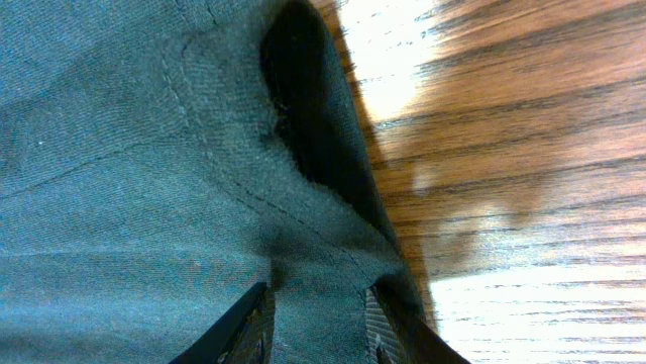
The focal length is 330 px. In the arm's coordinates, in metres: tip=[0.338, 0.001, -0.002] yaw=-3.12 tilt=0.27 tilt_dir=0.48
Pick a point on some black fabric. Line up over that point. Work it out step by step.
Black fabric: at (189, 192)
Where the gripper would land: (321, 292)
Error right in the image ≈ -0.038 m
Error up in the image ≈ 0.029 m
Image right, in the arm's axes = (cos(yaw), sin(yaw)) = (cos(-3.12), sin(-3.12)) = (-1.000, -0.022)
Image up, in the arm's axes = (-sin(yaw), cos(yaw)) = (0.022, -1.000)
Move = error right × image right + error up × image up = -0.038 × (-1.000, -0.022) + 0.029 × (0.022, -1.000) = (0.039, -0.028) m
New position = tip + move = (0.338, 0.001) + (0.039, -0.028) = (0.377, -0.027) m
Distance to move = √(0.039² + (-0.028)²) = 0.048 m
Lined up already (within 0.02 m)? 0.048 ≥ 0.02, so no
